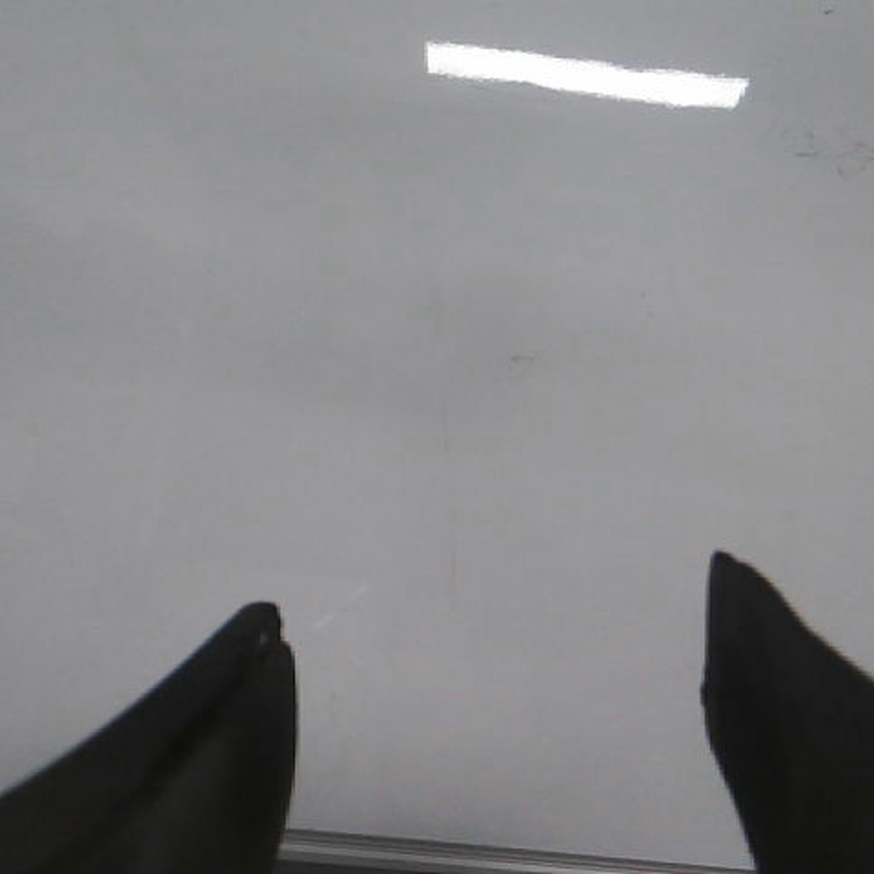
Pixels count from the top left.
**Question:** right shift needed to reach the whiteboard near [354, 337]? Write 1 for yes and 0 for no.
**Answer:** 0

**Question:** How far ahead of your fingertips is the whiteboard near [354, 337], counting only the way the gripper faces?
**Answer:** about 24.3cm

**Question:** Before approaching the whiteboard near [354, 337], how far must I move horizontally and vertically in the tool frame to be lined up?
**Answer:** left: 5.8cm and down: 2.4cm

